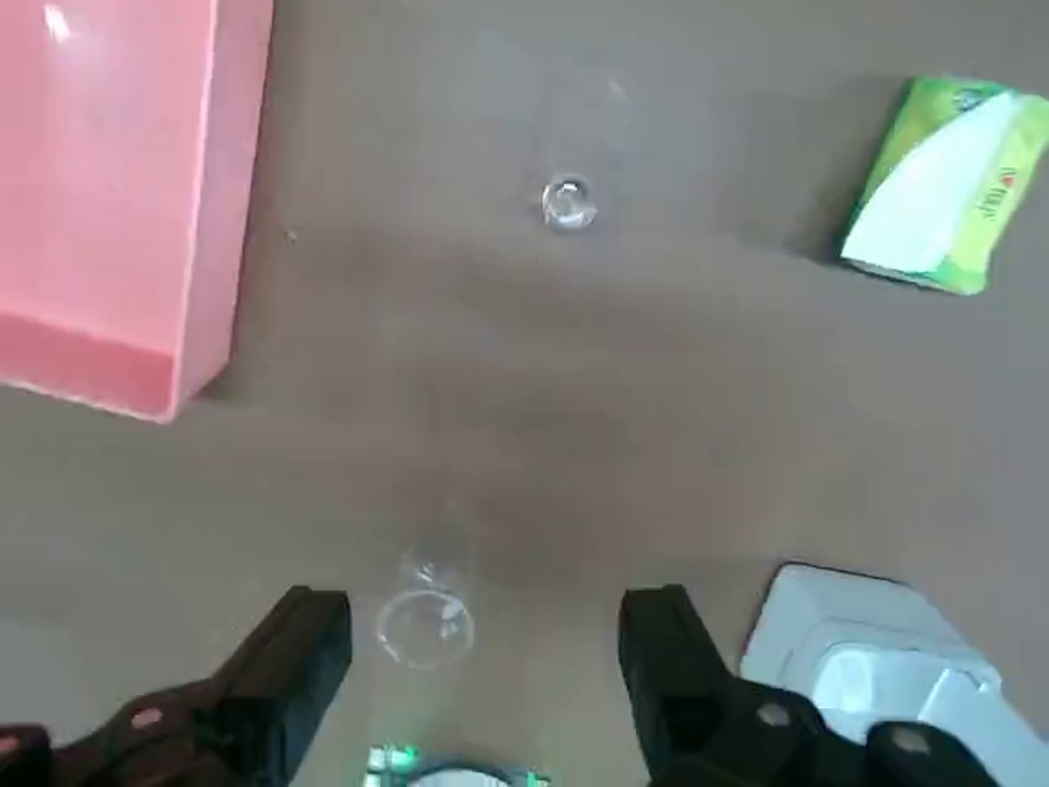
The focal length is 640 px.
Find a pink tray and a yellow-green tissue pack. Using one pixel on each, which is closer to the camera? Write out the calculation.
Pink tray: at (133, 97), depth ≈ 47.2 cm
Yellow-green tissue pack: at (956, 164), depth ≈ 42.0 cm
Depths: 42.0 < 47.2
Closer: yellow-green tissue pack
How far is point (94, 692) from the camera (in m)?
0.661
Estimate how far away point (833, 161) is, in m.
0.481
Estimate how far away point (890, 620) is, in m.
0.530
